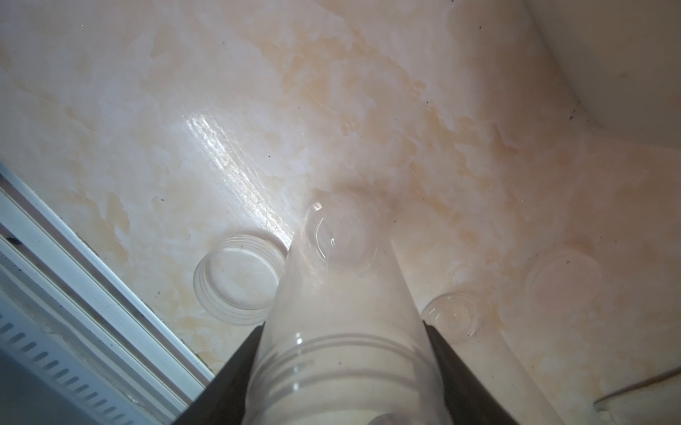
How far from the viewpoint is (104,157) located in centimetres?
16.1

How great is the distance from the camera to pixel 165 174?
0.544 feet

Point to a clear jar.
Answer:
[341, 279]

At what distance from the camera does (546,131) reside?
165 mm

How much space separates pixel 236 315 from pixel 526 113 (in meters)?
0.263

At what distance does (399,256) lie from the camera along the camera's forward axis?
0.191m

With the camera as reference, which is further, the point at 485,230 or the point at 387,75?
the point at 485,230

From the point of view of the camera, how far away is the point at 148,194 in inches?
6.69

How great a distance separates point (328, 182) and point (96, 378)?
0.902ft

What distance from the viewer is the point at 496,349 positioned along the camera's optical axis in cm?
22.3

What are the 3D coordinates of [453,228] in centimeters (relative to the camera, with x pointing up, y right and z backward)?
(-1.7, 8.6, -18.5)

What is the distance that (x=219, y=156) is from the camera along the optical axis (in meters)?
0.163

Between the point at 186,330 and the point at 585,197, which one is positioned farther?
the point at 186,330

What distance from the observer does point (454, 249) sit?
190 mm

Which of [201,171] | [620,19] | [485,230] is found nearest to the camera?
[620,19]

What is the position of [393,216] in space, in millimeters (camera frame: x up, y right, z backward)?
(-8, 39, -180)

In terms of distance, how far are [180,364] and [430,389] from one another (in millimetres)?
250

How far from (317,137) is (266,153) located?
37 millimetres
